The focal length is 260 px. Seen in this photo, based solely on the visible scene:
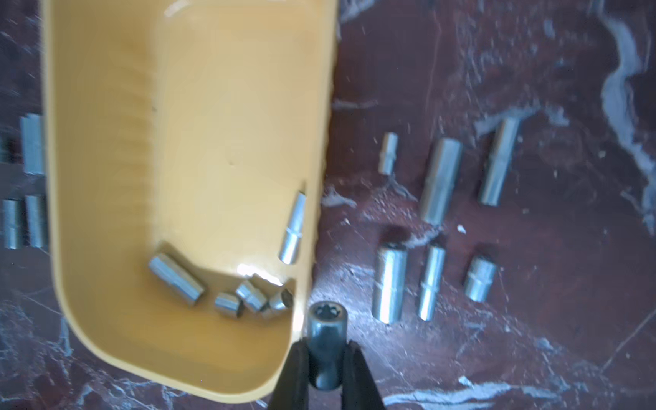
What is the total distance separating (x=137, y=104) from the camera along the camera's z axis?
188mm

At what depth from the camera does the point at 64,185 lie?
15.4 cm

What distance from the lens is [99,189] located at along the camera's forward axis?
172 millimetres

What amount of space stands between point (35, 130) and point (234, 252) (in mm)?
204

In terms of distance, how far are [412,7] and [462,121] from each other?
74mm

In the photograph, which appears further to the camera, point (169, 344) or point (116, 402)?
point (116, 402)

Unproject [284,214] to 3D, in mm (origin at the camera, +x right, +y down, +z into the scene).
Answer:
(-33, 6, 192)

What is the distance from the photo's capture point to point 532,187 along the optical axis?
0.162 meters

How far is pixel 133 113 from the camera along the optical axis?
187 mm

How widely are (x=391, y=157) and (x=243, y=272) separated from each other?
0.139 meters

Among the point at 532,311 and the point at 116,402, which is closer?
the point at 532,311

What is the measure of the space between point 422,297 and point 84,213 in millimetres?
228

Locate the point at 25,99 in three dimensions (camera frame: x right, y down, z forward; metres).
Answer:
(-0.281, -0.091, 0.235)

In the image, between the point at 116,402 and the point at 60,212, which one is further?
the point at 116,402

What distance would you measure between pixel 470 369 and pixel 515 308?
1.99 inches

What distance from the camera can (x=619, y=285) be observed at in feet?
0.522

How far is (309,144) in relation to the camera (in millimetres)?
182

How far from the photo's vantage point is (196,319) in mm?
195

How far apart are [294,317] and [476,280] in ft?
0.379

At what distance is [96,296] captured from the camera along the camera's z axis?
173 millimetres

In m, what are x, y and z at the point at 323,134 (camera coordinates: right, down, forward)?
(-0.002, -0.030, 0.118)
